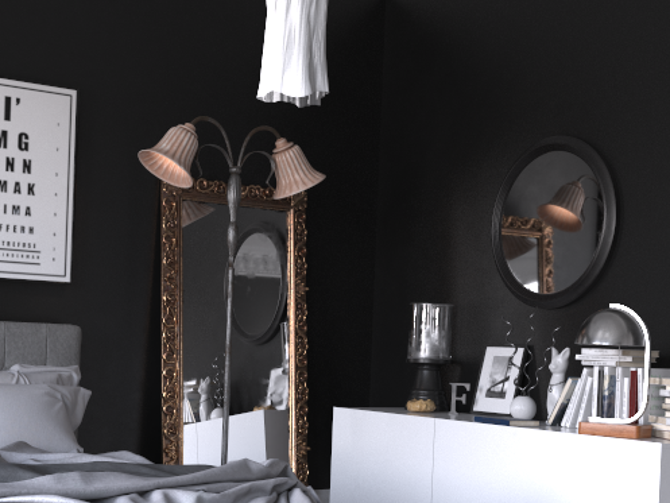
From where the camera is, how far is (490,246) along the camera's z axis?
6912 mm

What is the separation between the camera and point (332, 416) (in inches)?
298

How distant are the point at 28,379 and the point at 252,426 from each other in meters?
1.50

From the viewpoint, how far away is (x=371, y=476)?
259 inches

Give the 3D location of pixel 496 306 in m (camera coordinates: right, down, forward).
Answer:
(0.92, 0.32, 6.82)

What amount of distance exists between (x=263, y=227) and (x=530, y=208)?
1640 mm

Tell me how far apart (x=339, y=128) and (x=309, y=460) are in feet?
6.91

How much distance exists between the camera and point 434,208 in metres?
7.35

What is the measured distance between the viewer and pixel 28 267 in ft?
21.1

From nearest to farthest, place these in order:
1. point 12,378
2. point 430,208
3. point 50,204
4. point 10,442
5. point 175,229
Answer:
point 10,442 → point 12,378 → point 50,204 → point 175,229 → point 430,208

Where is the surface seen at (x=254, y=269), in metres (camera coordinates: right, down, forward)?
(-0.49, 0.11, 7.20)

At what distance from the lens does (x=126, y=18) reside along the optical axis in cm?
688

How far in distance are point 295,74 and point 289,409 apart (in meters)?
4.39

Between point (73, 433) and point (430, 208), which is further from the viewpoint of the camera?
point (430, 208)

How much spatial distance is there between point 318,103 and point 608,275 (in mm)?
3349

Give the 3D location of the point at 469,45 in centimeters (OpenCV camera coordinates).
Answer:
(79, -120, 722)

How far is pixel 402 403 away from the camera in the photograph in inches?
293

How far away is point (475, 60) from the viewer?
23.5 ft

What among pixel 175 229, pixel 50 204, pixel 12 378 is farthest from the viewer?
pixel 175 229

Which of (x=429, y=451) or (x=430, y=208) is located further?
(x=430, y=208)

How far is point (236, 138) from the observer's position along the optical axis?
7254 mm

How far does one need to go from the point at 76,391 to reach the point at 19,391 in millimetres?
387
